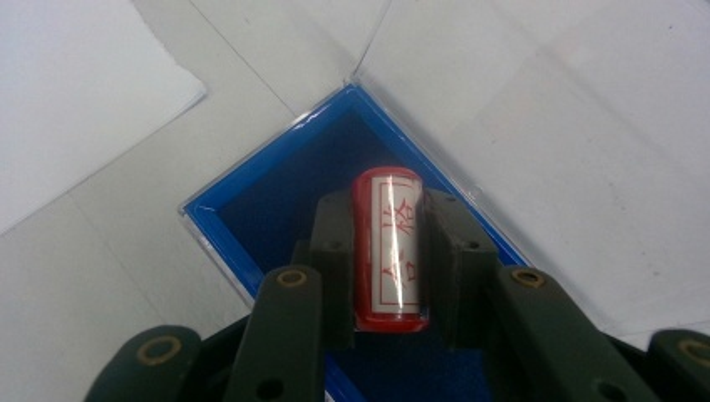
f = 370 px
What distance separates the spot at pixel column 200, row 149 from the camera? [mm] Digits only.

153

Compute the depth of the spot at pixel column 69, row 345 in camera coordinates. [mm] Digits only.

131

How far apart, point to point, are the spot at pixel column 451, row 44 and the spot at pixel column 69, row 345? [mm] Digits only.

202

